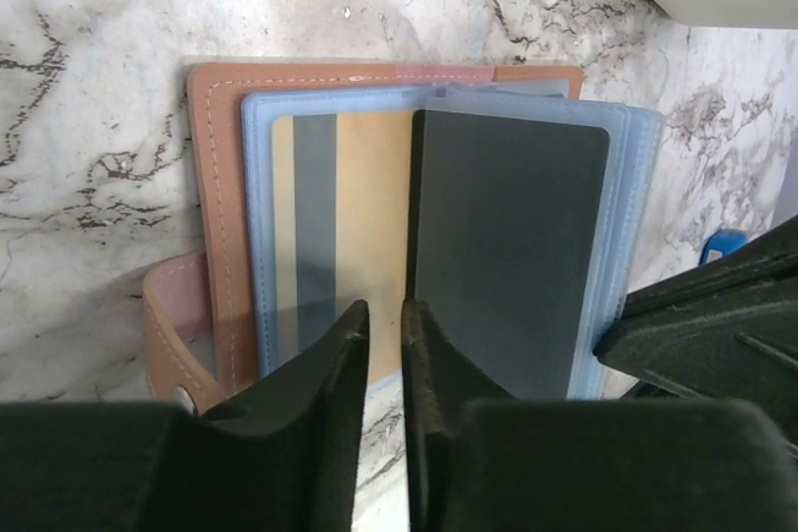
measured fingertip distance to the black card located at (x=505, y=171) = 50 millimetres
